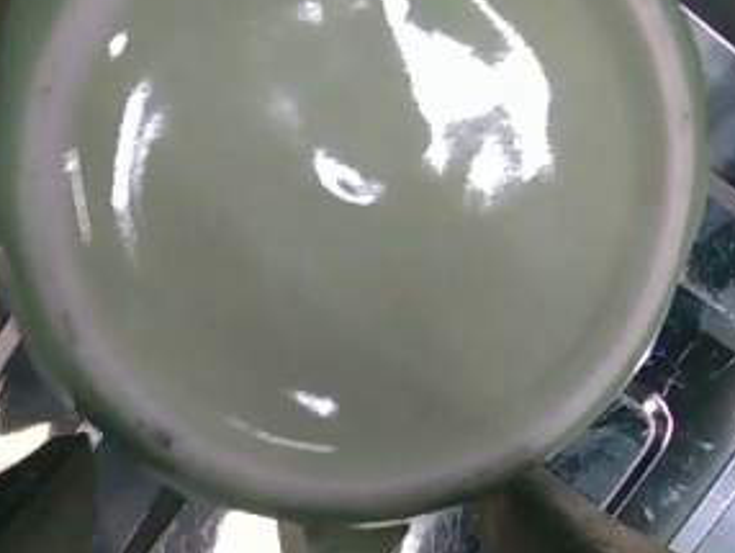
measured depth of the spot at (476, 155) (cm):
10
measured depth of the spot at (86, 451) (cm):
14
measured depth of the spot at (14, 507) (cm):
11
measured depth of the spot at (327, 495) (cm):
11
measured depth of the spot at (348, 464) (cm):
11
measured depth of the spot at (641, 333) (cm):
11
